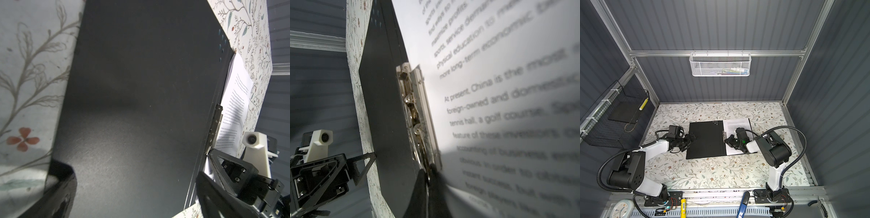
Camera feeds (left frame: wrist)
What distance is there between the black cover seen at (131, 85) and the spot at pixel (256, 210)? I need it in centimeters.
Around 27.8 cm
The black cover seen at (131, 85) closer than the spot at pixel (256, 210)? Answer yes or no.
Yes
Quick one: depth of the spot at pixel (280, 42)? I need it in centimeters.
Around 52.6 cm
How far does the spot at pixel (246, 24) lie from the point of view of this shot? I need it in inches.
Around 11.3 in
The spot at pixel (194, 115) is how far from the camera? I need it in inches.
Around 7.8 in
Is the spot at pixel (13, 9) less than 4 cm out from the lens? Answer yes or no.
No
